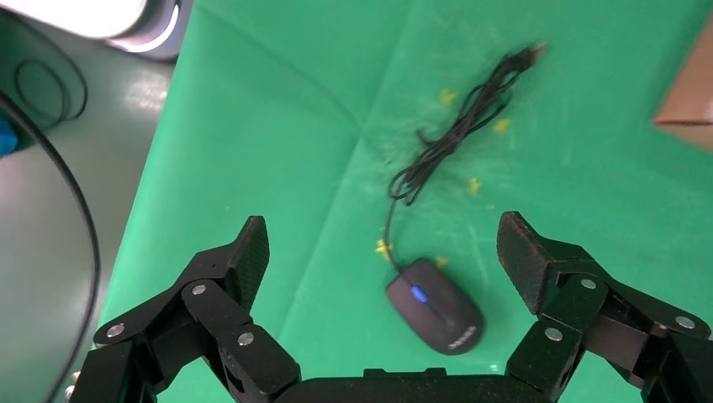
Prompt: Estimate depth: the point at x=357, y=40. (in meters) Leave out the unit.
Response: 0.278

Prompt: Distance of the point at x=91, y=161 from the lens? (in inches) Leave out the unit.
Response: 12.0

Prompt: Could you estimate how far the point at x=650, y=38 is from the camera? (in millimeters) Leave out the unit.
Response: 302

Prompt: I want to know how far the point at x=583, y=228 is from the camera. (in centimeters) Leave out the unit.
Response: 34.0

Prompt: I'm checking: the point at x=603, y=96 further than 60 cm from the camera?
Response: No.

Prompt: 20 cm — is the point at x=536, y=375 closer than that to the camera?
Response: Yes.

